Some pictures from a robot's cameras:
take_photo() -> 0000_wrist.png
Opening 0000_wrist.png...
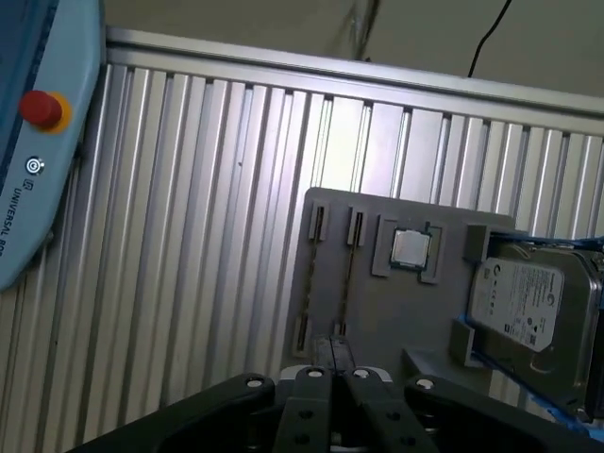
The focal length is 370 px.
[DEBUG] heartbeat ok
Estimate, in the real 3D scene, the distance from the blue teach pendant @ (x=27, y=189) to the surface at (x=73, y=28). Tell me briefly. 14.8 centimeters
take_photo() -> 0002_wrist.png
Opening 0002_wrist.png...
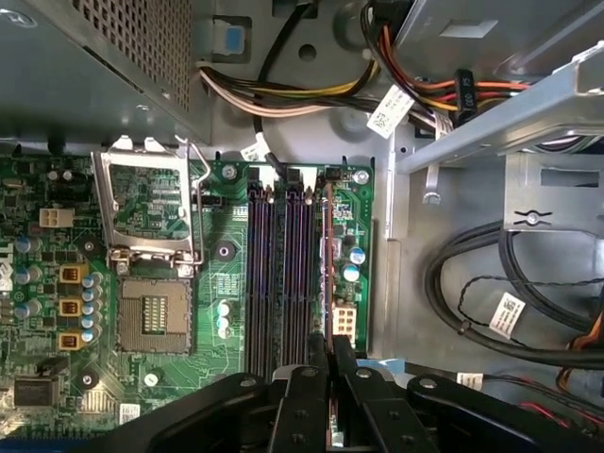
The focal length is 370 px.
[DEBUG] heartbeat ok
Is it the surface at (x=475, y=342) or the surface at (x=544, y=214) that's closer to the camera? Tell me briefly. The surface at (x=544, y=214) is nearer.
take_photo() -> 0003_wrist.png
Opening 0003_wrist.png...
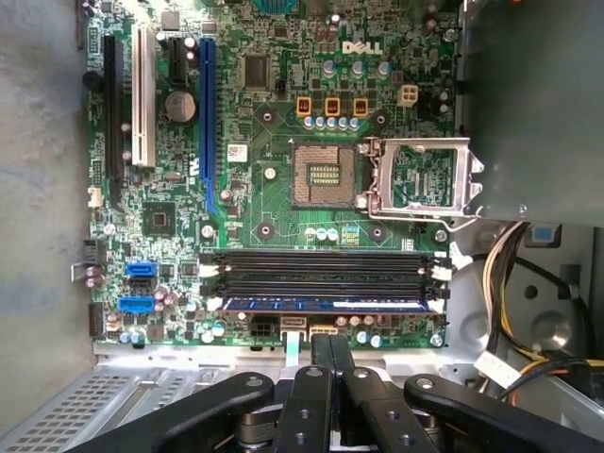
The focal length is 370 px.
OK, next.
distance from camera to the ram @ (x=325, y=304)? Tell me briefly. Depth: 23.7 centimeters.
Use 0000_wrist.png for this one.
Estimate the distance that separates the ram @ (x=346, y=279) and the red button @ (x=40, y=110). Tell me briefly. Around 30.7 centimeters.
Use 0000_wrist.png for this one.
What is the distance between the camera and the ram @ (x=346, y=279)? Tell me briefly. That's 36.1 centimeters.
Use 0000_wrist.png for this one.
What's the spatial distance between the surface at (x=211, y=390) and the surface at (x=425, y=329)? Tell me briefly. Estimated: 30.5 centimeters.
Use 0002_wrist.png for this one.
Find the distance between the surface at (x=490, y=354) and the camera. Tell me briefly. 22.3 centimeters or so.
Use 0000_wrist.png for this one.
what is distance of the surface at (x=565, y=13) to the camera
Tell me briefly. Maybe 102.8 centimeters.
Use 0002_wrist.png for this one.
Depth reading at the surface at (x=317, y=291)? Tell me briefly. Roughly 20.3 centimeters from the viewpoint.
